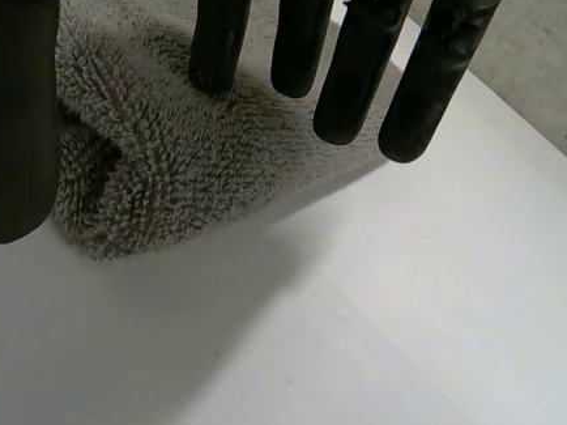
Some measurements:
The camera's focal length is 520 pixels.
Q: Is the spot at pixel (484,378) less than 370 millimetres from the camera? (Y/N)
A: Y
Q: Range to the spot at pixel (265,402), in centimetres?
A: About 15 centimetres from the camera.
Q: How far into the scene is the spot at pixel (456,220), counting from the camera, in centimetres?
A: It's roughly 31 centimetres from the lens.
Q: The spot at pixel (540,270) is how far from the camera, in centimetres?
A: I'd estimate 34 centimetres.
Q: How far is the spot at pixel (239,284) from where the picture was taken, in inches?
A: 7 inches.
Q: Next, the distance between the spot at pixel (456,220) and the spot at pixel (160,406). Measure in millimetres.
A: About 228 millimetres, straight-line.
